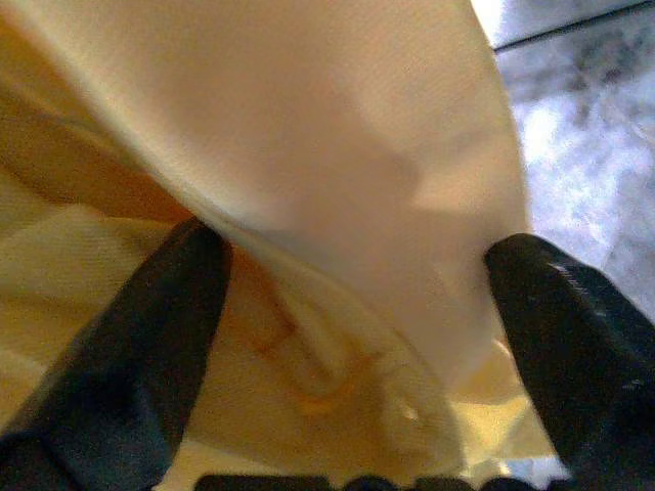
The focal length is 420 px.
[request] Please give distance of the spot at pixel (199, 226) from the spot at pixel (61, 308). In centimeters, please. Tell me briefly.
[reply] They're about 3.2 cm apart.
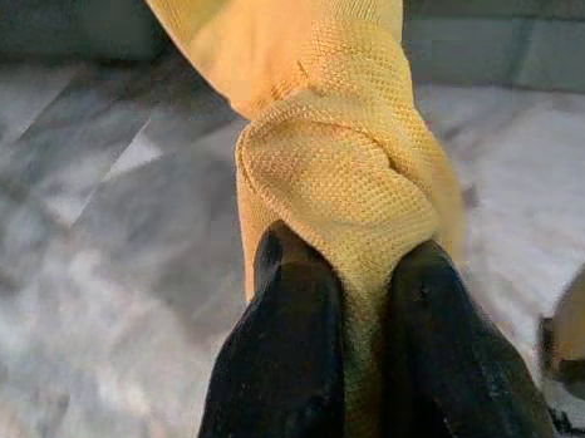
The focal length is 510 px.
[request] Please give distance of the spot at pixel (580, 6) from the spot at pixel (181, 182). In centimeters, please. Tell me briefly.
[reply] They're about 78.5 cm apart.
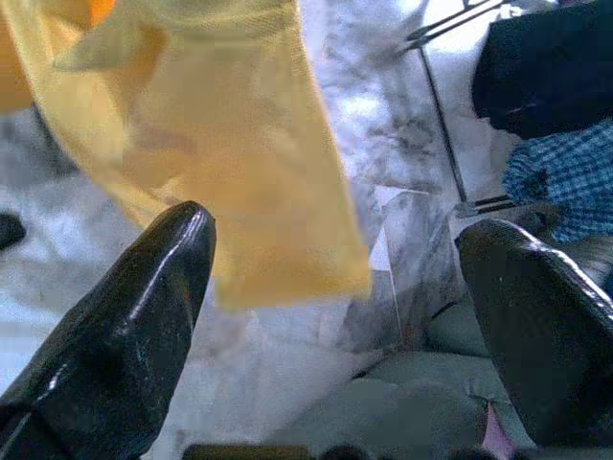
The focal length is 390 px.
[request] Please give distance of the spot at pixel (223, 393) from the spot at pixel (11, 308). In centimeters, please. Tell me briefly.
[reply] They're about 44.2 cm apart.
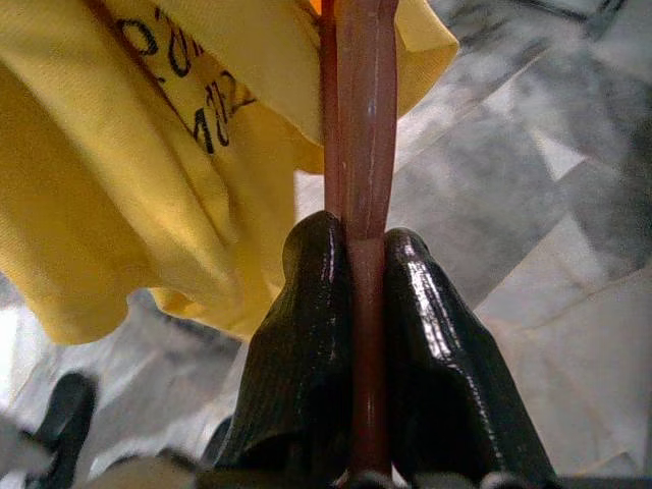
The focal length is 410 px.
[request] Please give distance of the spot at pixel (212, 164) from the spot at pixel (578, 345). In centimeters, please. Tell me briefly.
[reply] They're about 81.4 cm apart.
